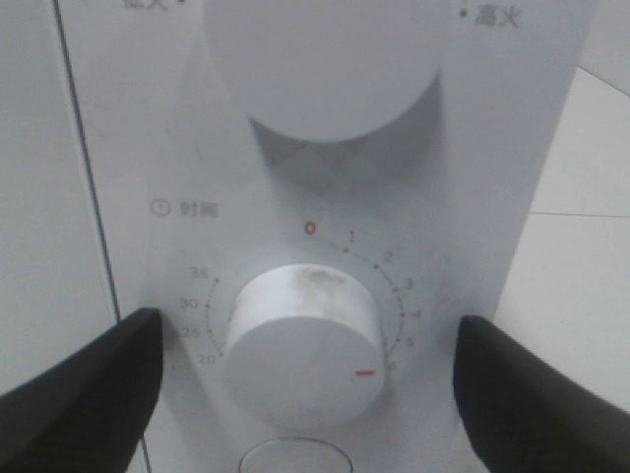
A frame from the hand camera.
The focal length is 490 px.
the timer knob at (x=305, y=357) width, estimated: 3.3 cm.
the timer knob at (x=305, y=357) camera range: 10.6 cm.
